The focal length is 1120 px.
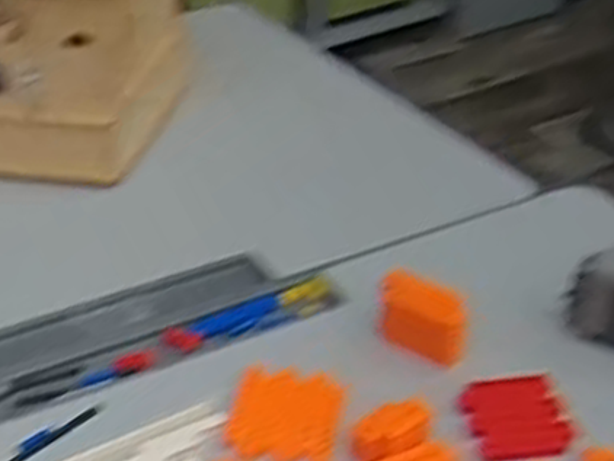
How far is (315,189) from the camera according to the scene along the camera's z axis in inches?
40.52

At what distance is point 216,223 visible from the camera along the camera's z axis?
1.080 m

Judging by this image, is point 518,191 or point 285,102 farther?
point 285,102

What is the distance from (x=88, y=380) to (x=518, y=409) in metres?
0.252

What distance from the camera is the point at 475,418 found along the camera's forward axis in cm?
62.7

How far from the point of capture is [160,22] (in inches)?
38.37

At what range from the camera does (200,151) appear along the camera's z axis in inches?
42.14

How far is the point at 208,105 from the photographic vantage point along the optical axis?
1048 mm

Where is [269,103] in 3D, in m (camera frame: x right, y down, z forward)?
(-0.034, -0.115, 1.026)

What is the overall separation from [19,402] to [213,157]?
459 mm

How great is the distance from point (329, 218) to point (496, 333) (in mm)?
374

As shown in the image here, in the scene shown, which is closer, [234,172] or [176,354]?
[176,354]

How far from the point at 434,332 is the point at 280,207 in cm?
41.1

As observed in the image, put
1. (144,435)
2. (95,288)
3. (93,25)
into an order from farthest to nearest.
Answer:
(93,25), (95,288), (144,435)

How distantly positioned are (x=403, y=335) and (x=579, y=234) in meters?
0.152

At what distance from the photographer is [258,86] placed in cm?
102.7

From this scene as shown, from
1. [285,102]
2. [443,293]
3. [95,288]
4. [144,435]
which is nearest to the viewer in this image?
[144,435]

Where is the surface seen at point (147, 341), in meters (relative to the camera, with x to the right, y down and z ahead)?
(-0.098, 0.068, 0.684)

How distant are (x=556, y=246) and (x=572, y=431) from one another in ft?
0.569

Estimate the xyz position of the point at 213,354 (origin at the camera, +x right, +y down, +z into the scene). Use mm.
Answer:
(-59, 78, 700)

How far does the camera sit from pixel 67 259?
0.779 m

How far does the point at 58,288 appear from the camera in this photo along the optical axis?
0.758 metres

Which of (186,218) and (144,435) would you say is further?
(186,218)
